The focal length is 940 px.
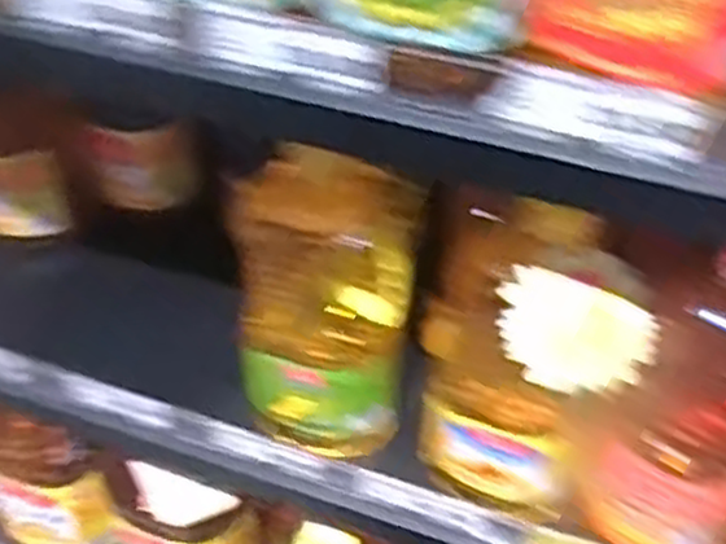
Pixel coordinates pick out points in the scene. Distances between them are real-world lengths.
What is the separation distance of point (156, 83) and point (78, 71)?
7.5cm

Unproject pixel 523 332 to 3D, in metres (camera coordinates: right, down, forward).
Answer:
(0.094, 0.036, 0.560)

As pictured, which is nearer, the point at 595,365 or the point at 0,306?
the point at 595,365

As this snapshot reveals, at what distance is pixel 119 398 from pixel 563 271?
0.39m

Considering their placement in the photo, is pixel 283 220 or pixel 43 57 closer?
pixel 283 220

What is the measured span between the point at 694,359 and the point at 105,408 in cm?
44.7

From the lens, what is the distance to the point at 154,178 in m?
0.91

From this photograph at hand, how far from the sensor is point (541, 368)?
56.6cm

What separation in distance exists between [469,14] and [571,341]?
0.708 ft

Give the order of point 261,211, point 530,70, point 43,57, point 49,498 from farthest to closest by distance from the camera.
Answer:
point 49,498 → point 43,57 → point 261,211 → point 530,70

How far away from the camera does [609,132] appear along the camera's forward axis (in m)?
0.44

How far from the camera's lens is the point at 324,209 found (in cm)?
63.3

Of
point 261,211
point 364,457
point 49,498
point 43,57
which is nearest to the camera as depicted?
point 261,211

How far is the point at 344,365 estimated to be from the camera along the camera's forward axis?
684 millimetres

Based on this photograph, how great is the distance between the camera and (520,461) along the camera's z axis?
67.9cm

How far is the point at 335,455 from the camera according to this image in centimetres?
74.9

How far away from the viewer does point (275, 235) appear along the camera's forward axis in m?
0.64

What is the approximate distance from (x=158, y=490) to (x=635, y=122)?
60.5 cm

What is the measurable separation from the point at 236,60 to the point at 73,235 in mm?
521

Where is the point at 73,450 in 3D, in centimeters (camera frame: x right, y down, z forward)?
(-29.0, 17.8, 92.9)

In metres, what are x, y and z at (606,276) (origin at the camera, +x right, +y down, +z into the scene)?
(0.147, 0.003, 0.576)

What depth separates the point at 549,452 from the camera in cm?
67.6

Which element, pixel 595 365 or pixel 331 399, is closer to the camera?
pixel 595 365
